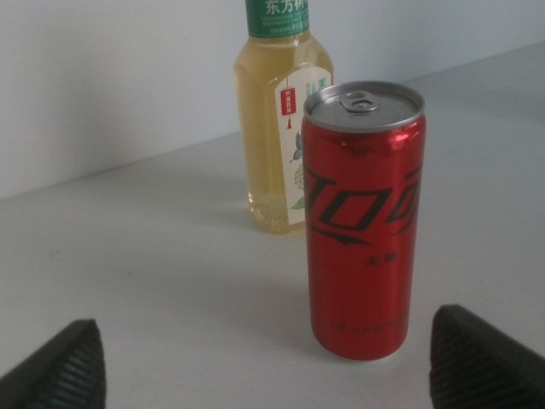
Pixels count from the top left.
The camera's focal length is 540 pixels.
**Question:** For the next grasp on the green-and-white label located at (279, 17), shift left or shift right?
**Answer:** Right.

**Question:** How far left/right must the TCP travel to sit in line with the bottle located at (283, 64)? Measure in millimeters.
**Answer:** Right 16 mm.

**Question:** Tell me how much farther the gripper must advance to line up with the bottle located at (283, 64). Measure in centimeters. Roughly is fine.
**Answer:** Approximately 26 cm.

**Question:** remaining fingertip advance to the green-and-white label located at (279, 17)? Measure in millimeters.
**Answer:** Approximately 265 mm.

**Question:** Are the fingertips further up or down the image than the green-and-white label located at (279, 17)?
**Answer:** Down.

